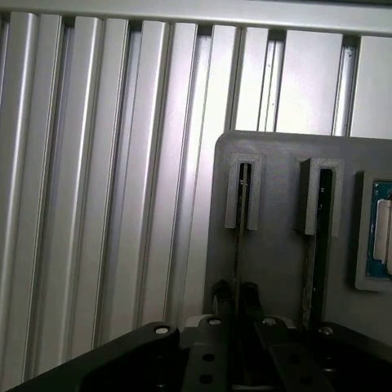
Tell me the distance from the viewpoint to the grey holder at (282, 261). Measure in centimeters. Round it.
Estimated at 17 cm.

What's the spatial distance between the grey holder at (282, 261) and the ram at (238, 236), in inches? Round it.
Approximately 1 in.

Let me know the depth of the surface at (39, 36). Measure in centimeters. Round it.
Maybe 19 cm.

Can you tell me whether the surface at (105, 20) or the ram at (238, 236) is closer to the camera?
I'd say the ram at (238, 236).

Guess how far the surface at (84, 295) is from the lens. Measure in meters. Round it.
0.18 m or so.

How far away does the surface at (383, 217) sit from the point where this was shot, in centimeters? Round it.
Close to 15 cm.

